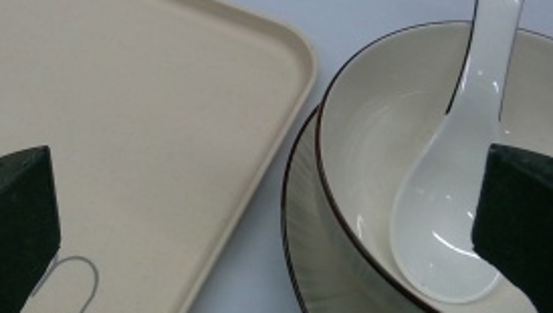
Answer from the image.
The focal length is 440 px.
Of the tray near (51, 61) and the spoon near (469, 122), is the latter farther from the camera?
no
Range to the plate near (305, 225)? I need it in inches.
Around 6.7 in.
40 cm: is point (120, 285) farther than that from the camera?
no
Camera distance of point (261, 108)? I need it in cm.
Around 22.8 cm.
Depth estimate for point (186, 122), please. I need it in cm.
22.0 cm from the camera.
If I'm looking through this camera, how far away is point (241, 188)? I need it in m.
Somewhere near 0.205 m.
